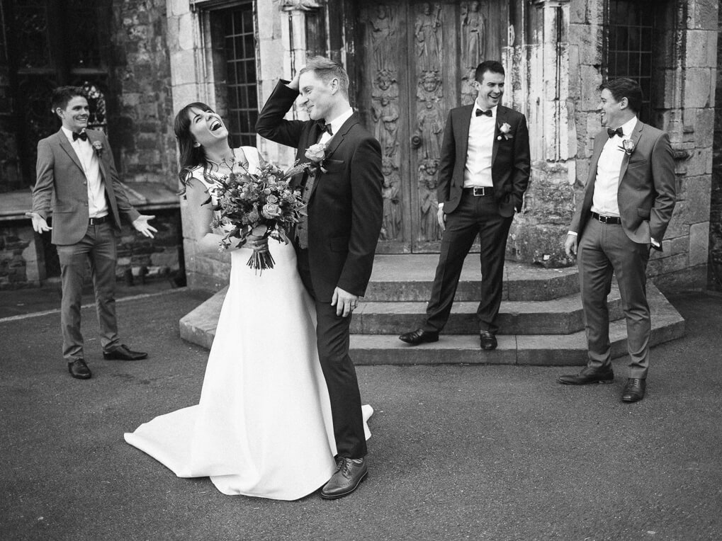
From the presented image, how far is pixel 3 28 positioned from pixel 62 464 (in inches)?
301

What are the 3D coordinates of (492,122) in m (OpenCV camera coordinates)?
(1.03, -1.16, 6.50)

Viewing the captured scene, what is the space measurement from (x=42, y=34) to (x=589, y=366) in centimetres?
867

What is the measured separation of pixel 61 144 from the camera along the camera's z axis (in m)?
6.47

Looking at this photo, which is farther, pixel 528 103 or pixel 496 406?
pixel 528 103

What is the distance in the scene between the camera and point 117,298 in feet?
32.3

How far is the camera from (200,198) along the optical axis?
14.9 feet

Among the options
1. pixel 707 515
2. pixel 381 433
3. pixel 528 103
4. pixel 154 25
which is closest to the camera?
pixel 707 515

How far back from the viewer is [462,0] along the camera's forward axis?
809 cm

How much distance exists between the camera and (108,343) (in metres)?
6.94

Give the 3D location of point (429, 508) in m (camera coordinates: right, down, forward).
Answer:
(0.35, 1.21, 4.19)

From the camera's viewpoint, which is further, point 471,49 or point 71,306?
point 471,49

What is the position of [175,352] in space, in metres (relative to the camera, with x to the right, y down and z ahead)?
(-1.63, 0.73, 7.23)

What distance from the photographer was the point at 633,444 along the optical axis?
4943mm

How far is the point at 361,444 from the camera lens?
14.6ft

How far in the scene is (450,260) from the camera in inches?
257

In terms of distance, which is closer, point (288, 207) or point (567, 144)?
point (288, 207)

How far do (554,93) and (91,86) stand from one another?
6761mm

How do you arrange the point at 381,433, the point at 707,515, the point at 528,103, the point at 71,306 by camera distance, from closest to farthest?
the point at 707,515
the point at 381,433
the point at 71,306
the point at 528,103

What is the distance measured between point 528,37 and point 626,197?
2.68m

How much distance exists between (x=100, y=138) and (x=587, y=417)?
4339mm

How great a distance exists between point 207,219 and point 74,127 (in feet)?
8.42

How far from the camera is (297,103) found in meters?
7.79
